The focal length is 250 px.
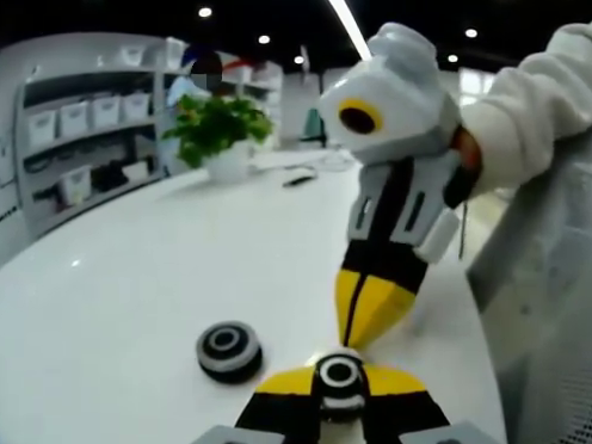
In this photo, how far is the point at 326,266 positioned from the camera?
0.26 m

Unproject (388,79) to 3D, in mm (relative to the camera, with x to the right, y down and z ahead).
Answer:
(45, -77, 112)

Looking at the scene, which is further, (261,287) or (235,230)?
(235,230)

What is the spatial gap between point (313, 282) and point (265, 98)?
450.2 centimetres

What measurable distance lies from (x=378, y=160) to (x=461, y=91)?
548.0cm

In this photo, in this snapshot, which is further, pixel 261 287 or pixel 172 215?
pixel 172 215

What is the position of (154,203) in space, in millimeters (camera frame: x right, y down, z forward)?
(-424, -65, 674)

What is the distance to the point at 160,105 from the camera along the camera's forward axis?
77.63 inches

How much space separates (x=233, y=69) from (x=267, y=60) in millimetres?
1244

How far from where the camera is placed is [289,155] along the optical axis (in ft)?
4.68

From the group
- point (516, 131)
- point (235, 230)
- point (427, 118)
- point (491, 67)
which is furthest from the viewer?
point (491, 67)

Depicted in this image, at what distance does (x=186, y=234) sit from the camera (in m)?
0.39

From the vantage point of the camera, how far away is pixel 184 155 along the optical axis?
72.5cm

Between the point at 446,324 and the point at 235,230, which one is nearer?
the point at 446,324

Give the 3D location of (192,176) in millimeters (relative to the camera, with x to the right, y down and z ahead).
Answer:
(-499, -227, 1140)

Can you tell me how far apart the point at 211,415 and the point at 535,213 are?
0.30 metres

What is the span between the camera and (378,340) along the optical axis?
0.15 metres

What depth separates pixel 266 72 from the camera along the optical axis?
3.96 m

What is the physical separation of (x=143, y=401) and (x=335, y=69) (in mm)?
5783

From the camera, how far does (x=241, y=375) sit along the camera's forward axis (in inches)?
5.08

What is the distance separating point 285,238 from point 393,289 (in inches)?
8.61

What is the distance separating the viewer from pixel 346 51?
435.9 cm

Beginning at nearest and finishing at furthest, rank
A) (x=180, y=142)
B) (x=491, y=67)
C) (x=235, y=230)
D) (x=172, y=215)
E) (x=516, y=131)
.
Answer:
(x=516, y=131) → (x=235, y=230) → (x=172, y=215) → (x=180, y=142) → (x=491, y=67)
